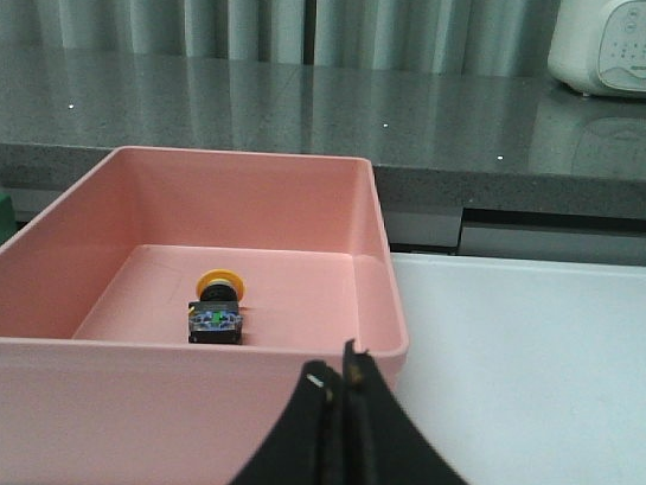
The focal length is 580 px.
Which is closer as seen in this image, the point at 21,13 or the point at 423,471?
the point at 423,471

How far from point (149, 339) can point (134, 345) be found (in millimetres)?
181

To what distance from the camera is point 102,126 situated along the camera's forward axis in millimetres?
639

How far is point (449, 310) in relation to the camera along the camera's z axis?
0.509 metres

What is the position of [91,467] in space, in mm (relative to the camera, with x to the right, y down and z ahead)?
(-124, 121, 316)

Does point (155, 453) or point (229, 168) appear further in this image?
point (229, 168)

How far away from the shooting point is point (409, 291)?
535 mm

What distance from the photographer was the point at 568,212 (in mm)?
578

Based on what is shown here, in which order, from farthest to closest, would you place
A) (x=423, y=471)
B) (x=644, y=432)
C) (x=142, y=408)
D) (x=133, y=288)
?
(x=133, y=288), (x=644, y=432), (x=142, y=408), (x=423, y=471)

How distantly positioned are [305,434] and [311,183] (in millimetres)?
484

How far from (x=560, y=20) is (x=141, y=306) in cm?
85.0

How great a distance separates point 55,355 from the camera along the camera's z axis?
0.278 m

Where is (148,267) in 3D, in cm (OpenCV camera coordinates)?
(-16.3, 2.3, 55.0)

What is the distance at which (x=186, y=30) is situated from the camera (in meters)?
1.119

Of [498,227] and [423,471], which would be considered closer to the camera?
[423,471]

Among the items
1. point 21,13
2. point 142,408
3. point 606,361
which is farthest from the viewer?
point 21,13

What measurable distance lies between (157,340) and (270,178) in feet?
0.628

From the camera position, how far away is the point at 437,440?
0.369 metres

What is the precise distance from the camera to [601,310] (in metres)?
0.522

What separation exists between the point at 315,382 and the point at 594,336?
0.449 meters

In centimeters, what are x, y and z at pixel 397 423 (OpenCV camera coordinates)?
(1.1, 2.7, 8.6)

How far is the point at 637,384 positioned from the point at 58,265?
1.410ft

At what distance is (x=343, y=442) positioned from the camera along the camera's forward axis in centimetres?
9.4
